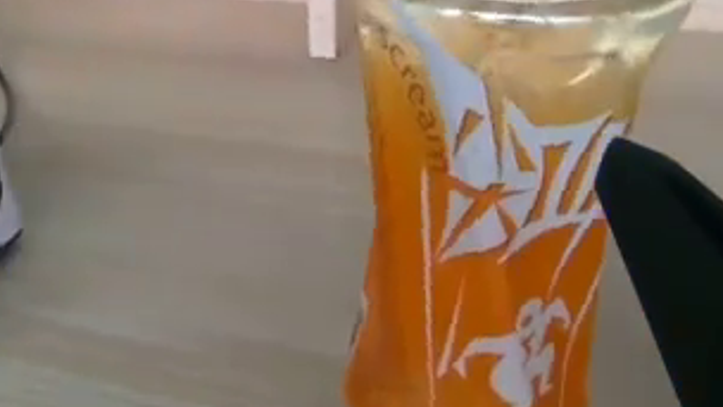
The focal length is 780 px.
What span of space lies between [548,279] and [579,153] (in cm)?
3.6

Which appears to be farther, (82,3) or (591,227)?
(82,3)

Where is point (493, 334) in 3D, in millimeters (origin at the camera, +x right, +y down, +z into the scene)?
(30, 31, 191)

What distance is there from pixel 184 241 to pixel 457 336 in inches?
7.30

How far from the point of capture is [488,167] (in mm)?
161

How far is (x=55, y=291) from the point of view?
0.315 metres

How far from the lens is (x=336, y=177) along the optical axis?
39.2 centimetres

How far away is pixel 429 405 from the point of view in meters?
0.208

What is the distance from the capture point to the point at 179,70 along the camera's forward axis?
502mm

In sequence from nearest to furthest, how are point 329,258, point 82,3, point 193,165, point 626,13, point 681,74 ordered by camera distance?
point 626,13 < point 329,258 < point 193,165 < point 681,74 < point 82,3

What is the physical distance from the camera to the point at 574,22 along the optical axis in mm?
141

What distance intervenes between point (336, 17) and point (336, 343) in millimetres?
276

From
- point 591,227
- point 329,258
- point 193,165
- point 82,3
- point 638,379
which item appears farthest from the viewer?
point 82,3

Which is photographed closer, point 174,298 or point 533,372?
point 533,372

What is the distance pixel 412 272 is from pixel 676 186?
0.087 metres

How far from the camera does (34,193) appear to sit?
37.7cm

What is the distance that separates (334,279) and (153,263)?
0.080 meters

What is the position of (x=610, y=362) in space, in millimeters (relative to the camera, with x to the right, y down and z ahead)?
(88, 58, 296)

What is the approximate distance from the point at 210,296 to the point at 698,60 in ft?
1.155

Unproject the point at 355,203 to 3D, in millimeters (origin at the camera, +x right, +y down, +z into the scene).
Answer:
(-4, 0, 374)

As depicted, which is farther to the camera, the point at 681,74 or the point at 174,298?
the point at 681,74

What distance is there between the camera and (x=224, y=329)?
0.300 metres

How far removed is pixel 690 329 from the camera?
0.332 feet
